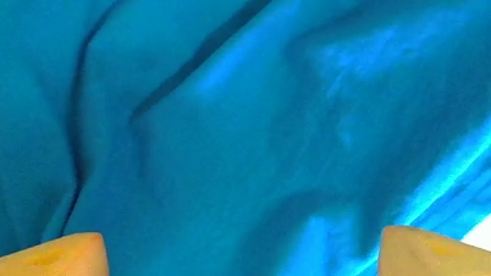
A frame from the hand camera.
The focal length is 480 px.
Input: how far left or right do the fingers have to go to be in line with the fabric at column 182, row 17
Output: 2.8 centimetres left
Input: Quick check: fingertips to the fabric at column 182, row 17, along the approach axis, how far?
Output: 16.2 centimetres
